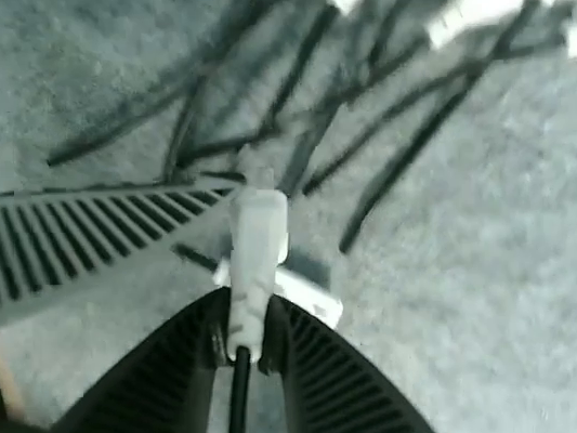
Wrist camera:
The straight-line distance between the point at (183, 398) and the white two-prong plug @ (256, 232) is 1.8 inches.
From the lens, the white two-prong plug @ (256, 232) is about 4.8 inches away.
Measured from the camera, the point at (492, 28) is 7.5 inches away.
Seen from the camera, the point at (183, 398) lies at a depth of 3.6 inches.
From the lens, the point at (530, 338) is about 9.5 inches away.
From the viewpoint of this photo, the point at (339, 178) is 8.4 inches away.
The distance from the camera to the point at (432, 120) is 8.0 inches.
